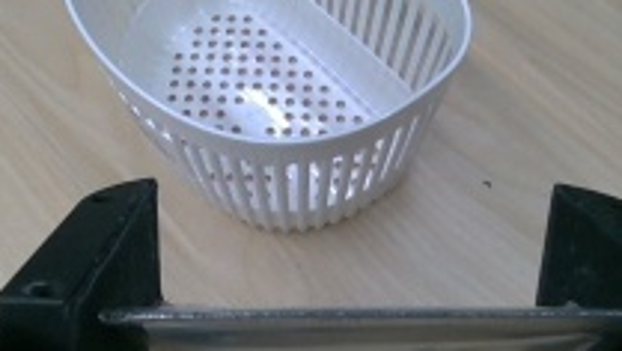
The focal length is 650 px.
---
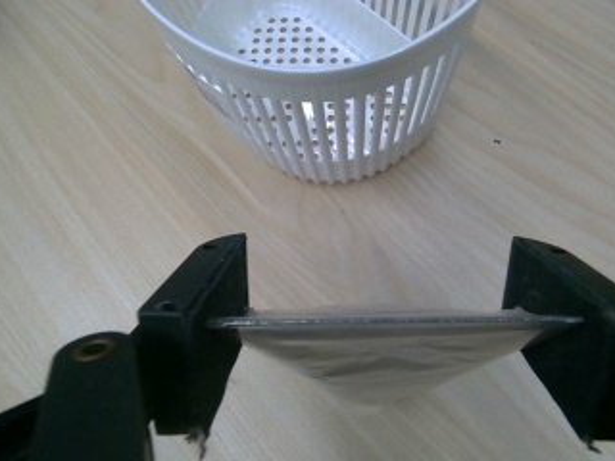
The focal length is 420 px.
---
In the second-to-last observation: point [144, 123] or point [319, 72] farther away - Point [319, 72]
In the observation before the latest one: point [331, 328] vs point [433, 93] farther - Point [433, 93]
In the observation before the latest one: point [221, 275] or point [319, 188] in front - Point [319, 188]
